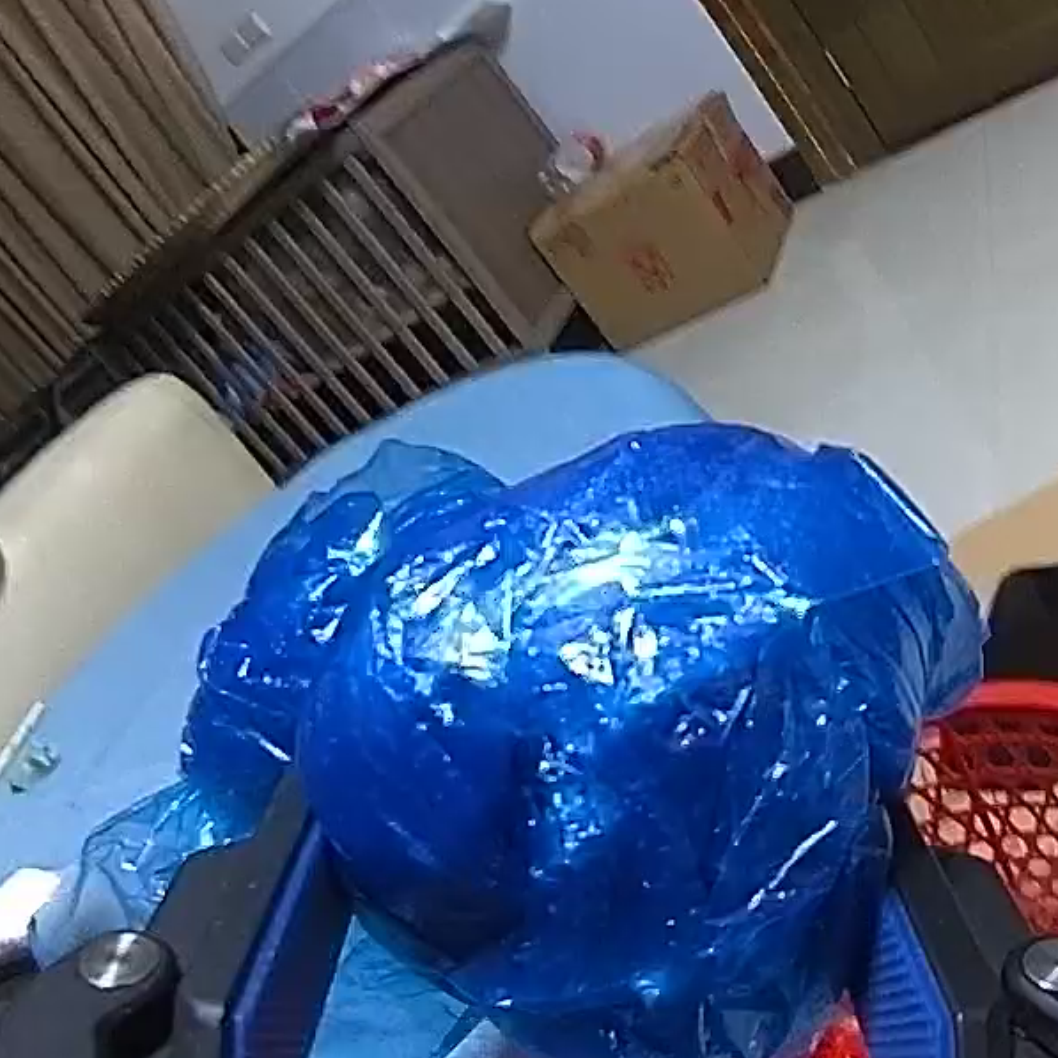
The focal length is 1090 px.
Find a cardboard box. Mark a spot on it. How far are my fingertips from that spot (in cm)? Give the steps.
Where the fingertips would meet: pixel (583, 762), depth: about 12.9 cm
Cardboard box: pixel (679, 227), depth: about 236.1 cm
Forward = object depth - fingertip depth = 236.1 - 12.9 = 223.2 cm
Right of the fingertips: about 22.9 cm
Down from the fingertips: about -55.2 cm
Distance = sqrt(forward^2 + right^2 + down^2) = sqrt(223.2^2 + 22.9^2 + (-55.2)^2) = 231.1 cm
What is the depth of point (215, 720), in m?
0.126
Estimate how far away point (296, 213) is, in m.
2.351
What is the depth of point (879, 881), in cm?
9.6
